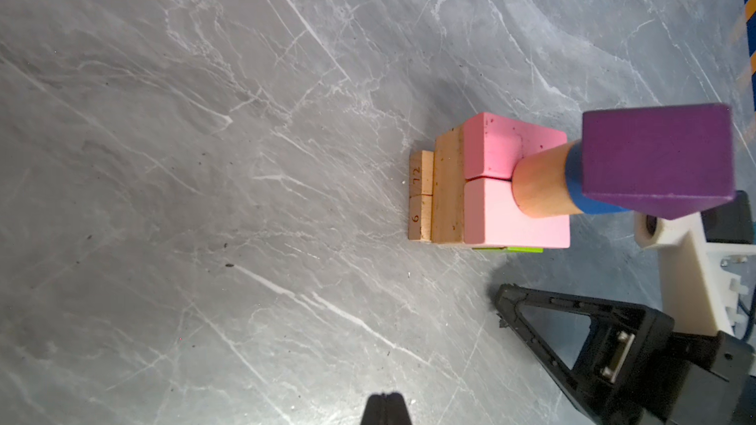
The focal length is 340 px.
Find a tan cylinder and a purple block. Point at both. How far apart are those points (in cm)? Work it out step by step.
Tan cylinder: pixel (539, 188), depth ~ 15.0 cm
Purple block: pixel (655, 153), depth ~ 10.9 cm
Gap across the image ~ 2.0 cm
Depth gap = 15.0 - 10.9 = 4.1 cm
Total distance = sqrt(gap across the image**2 + depth gap**2) = sqrt(2.0**2 + 4.1**2) = 4.6 cm
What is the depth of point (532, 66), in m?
0.267
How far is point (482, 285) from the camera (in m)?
0.229
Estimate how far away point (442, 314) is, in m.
0.213
